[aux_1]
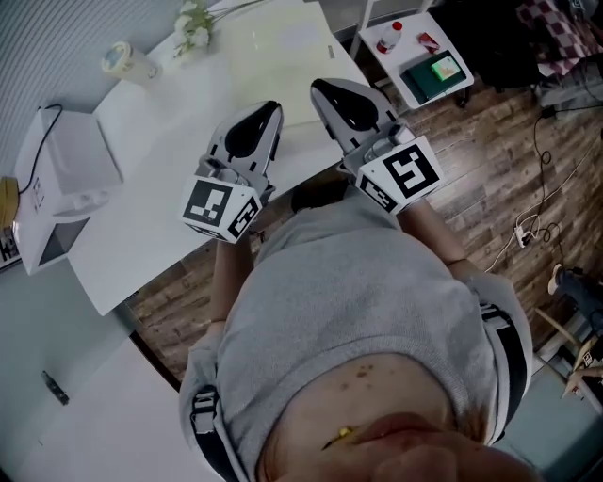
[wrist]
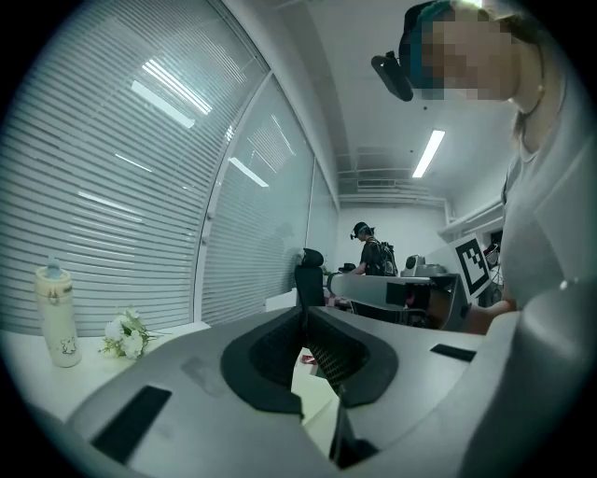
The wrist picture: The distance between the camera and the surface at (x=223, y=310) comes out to 57 centimeters.
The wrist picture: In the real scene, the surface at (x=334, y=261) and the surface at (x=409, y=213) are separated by 237 centimeters, point to point.
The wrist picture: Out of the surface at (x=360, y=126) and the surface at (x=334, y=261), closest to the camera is the surface at (x=360, y=126).
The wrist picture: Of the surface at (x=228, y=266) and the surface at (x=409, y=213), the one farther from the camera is the surface at (x=409, y=213).
